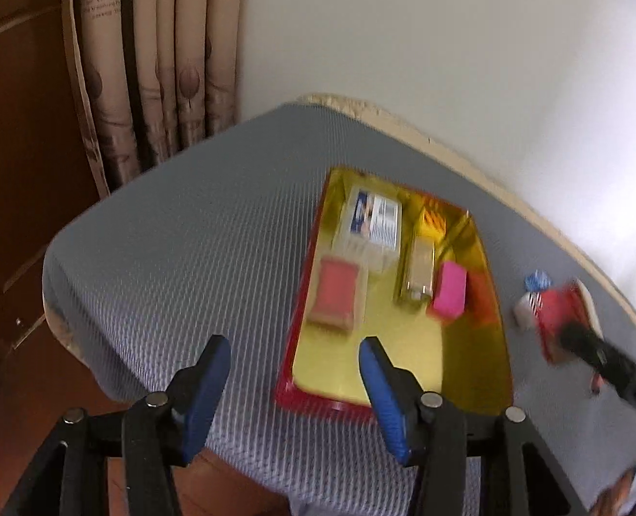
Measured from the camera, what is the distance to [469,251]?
11.61 inches

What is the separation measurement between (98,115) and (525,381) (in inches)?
31.62

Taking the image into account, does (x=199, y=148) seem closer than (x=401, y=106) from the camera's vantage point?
Yes

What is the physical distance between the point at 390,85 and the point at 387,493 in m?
0.636

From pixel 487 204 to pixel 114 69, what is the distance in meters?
0.724

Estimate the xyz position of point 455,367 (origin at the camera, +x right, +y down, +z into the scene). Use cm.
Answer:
(12.8, 9.9, 23.8)

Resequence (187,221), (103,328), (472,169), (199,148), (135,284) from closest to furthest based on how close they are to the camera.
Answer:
1. (103,328)
2. (135,284)
3. (187,221)
4. (199,148)
5. (472,169)

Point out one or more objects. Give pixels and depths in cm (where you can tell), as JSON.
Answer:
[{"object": "gold-lined red tin tray", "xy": [401, 363]}, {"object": "pink block", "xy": [450, 295], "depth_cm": 26.9}, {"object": "beige block", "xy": [420, 269], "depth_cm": 27.5}, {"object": "labelled clear box", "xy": [372, 220]}]

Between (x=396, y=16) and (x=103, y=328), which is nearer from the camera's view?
(x=103, y=328)

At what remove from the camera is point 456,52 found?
40.3 centimetres

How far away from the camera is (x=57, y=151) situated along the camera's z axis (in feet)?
1.461

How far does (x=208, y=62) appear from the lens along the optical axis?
22.30 inches

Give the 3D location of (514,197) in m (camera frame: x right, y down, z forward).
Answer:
(0.394, -0.120, 0.488)

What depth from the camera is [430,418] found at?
7.0cm

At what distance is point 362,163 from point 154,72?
47.3 cm

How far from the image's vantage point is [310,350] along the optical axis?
8.74 inches

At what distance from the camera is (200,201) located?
0.981 feet

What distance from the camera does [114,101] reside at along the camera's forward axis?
0.421 m
